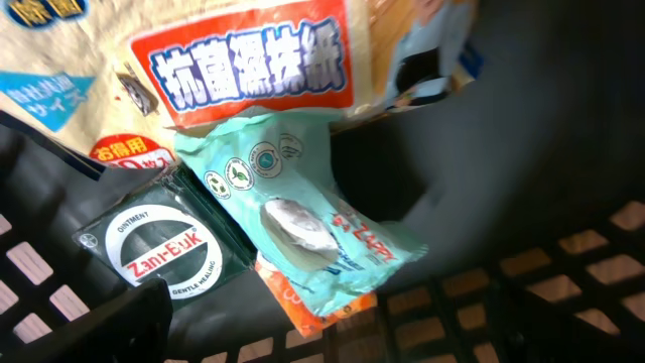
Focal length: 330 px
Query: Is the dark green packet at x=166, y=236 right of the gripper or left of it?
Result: Left!
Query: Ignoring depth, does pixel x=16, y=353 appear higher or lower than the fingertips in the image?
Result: Pixel x=16, y=353 is lower in the image.
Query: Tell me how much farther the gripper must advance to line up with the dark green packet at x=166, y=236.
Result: The dark green packet at x=166, y=236: 5.7 centimeters.
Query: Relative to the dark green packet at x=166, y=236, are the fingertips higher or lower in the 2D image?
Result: In the 2D image, the fingertips appear lower than the dark green packet at x=166, y=236.
